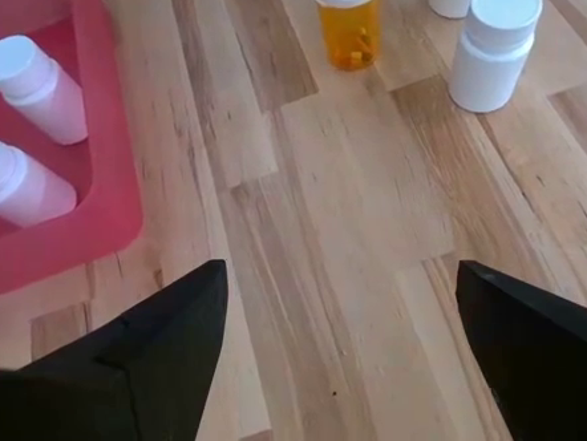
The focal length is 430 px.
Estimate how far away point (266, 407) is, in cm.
22.5
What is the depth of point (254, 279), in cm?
25.4
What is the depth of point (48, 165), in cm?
31.3
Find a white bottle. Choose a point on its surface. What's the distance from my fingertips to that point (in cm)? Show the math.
Where the fingertips would meet: pixel (349, 276), depth ≈ 10.9 cm
White bottle: pixel (21, 71), depth ≈ 25.6 cm
Forward = object depth − fingertip depth = 25.6 − 10.9 = 14.7 cm
Right of the fingertips ≈ -18.3 cm
Down from the fingertips ≈ -9.8 cm
Total distance = √(forward² + right² + down²) = √(14.7² + (-18.3)² + (-9.8)²) = 25.4 cm
